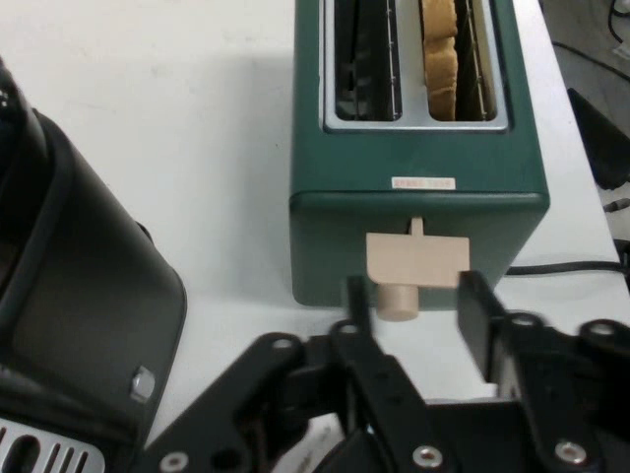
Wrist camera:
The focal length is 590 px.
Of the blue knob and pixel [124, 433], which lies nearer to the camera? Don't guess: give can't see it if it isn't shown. can't see it
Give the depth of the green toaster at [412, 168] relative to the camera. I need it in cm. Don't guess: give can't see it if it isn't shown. The camera sees the green toaster at [412, 168] at a depth of 28.6 cm.
